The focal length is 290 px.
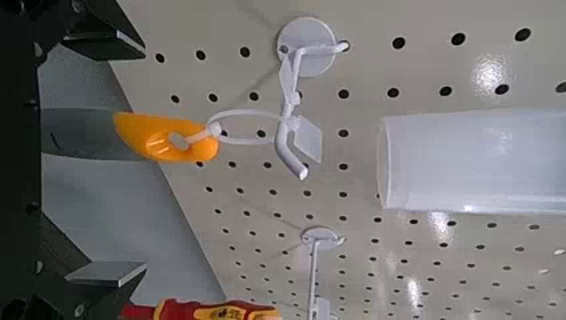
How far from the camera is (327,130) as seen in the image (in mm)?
196

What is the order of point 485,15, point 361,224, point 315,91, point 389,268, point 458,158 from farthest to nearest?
point 389,268 → point 361,224 → point 315,91 → point 485,15 → point 458,158

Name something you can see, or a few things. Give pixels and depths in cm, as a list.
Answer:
- peg (297, 100): 11.5 cm

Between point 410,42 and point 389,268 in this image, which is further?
point 389,268

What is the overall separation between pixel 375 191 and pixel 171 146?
0.160 m

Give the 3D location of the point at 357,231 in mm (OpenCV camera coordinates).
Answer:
(64, 61, 257)

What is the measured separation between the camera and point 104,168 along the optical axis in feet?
1.031

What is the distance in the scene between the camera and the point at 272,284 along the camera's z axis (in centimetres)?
34.5

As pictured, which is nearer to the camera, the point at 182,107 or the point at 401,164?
the point at 401,164

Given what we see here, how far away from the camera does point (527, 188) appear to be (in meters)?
0.083

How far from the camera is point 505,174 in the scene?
0.269 feet

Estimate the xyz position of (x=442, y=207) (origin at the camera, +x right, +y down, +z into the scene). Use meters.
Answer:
(0.051, 0.014, 0.093)

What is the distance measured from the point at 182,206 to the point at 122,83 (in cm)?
12.5

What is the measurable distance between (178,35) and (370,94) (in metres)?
0.121

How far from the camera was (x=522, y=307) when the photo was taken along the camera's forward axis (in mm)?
293

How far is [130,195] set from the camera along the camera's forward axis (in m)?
0.337

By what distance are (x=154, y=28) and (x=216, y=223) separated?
7.11 inches

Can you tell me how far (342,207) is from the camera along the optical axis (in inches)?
9.50
